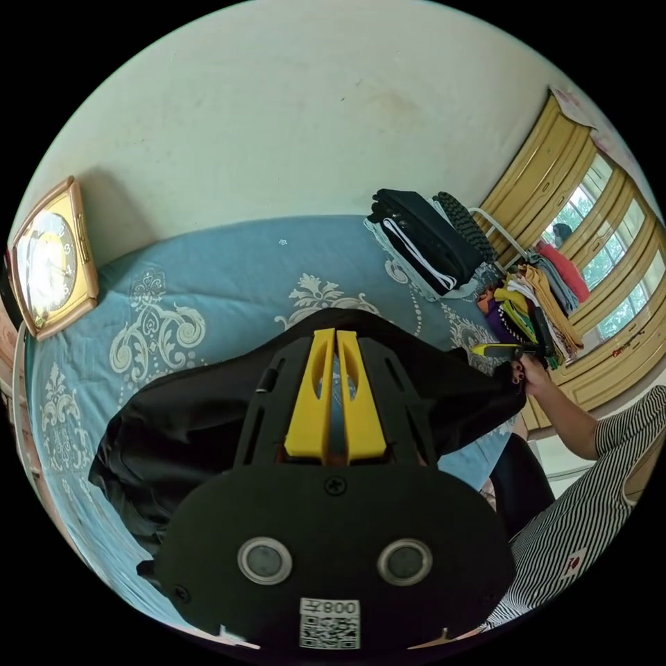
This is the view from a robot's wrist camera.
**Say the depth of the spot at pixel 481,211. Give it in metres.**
About 0.986 m.

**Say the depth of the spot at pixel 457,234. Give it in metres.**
About 0.619 m.

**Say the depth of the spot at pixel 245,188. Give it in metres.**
About 0.445 m.

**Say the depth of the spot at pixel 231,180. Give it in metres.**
About 0.398 m.

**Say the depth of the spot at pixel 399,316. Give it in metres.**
About 0.528 m.

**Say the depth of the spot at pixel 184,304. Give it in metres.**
About 0.360 m.

